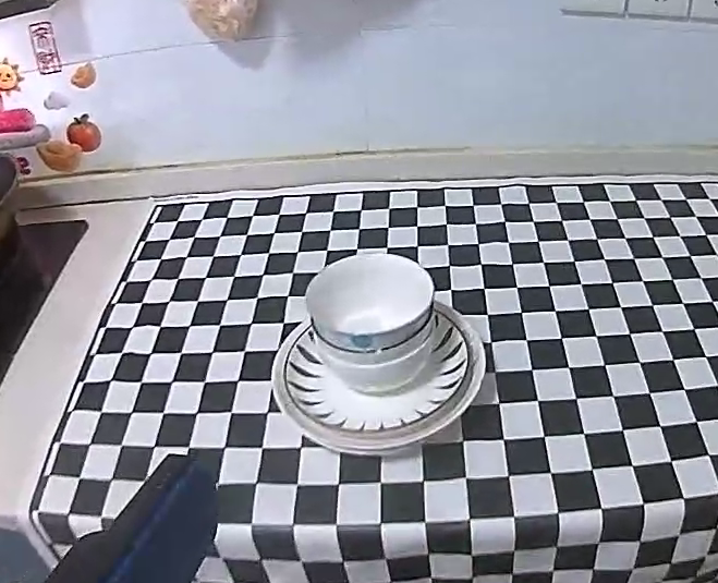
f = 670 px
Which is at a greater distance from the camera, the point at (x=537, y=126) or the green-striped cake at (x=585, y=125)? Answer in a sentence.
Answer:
I can't tell, because I don't see any green-striped cake.
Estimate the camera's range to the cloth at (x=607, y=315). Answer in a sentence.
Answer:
The camera's distance to the cloth at (x=607, y=315) comes out to 71.1 cm.
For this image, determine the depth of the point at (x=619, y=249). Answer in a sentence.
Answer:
In camera coordinates, the point at (x=619, y=249) has a depth of 79.8 cm.
